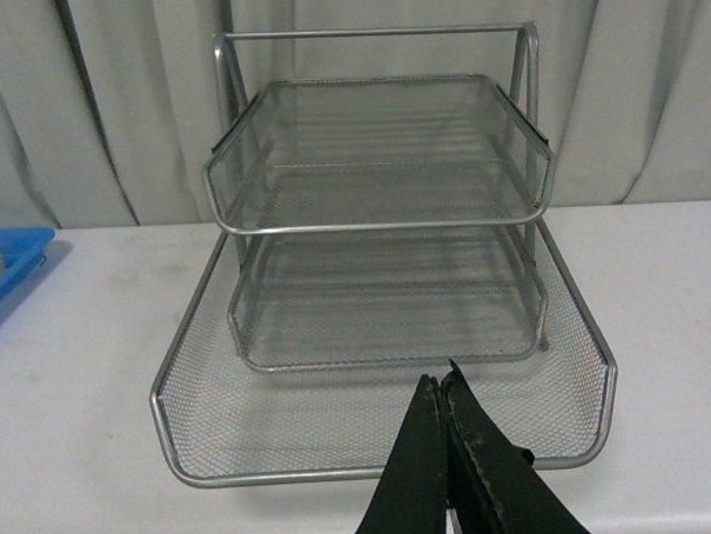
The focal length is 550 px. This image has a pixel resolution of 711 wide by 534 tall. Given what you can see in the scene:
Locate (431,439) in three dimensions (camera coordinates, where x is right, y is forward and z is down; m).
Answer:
(0.011, 0.080, 0.025)

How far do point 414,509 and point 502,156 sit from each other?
0.55 metres

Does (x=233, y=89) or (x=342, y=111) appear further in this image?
(x=342, y=111)

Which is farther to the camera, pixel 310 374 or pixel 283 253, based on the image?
pixel 283 253

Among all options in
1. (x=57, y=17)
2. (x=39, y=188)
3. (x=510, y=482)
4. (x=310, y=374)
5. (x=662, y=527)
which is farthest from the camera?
(x=39, y=188)

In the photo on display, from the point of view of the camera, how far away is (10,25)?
0.60 metres

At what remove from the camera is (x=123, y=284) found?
635 mm

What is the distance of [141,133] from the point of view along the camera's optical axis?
2.211 ft

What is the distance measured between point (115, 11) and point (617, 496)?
659 millimetres

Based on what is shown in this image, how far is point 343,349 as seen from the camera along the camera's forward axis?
0.52 metres

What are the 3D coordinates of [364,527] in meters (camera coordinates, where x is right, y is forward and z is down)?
(0.001, 0.065, 0.031)

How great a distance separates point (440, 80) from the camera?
0.64 metres

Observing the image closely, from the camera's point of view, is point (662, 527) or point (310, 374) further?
point (310, 374)

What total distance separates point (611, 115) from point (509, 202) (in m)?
0.29

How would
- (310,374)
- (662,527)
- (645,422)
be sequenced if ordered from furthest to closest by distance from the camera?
(310,374), (645,422), (662,527)

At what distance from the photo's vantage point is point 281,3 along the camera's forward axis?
23.70 inches

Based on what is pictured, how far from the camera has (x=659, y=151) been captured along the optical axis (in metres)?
0.68

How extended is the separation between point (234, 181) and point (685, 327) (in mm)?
448

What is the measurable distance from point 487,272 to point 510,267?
35 millimetres

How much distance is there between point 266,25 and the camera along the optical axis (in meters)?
0.60

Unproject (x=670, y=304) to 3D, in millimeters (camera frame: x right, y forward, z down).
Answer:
(325, 554, 38)

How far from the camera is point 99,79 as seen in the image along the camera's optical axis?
62.9cm

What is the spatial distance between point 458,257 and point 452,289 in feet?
0.21
